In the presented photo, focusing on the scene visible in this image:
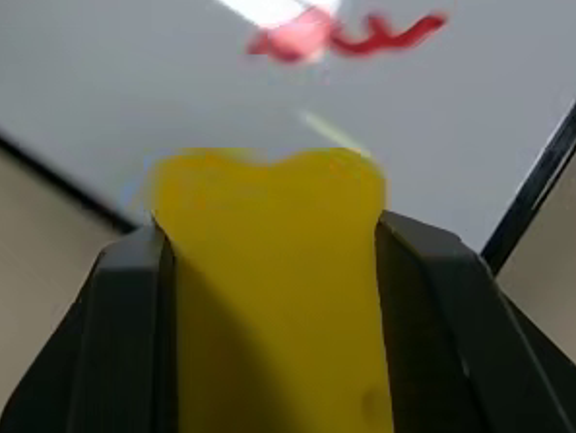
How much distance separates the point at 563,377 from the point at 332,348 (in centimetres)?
2.8

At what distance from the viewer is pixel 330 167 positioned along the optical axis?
0.10m

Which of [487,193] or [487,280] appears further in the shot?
[487,193]

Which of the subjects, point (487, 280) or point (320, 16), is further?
point (320, 16)

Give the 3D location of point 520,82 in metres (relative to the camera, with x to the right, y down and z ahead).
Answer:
(0.050, -0.029, 0.171)

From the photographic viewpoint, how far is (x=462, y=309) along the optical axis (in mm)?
76

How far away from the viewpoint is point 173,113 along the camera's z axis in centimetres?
17.7

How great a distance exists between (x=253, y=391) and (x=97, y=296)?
24 millimetres

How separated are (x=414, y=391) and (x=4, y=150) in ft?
0.44

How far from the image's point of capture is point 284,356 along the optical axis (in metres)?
0.09

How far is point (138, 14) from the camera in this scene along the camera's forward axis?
17.8 cm

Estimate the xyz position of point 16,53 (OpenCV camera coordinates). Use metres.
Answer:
(-0.067, -0.040, 0.181)

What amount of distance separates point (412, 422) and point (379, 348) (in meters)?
0.01

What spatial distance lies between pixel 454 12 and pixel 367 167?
8.4cm

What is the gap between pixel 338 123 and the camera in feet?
0.57

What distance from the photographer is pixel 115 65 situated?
0.18 m

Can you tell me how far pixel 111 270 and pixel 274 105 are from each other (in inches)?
3.99

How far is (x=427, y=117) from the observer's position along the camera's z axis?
0.17 meters

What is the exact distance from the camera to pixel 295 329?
0.09 metres

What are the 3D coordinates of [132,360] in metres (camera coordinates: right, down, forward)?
(-0.014, 0.013, 0.068)
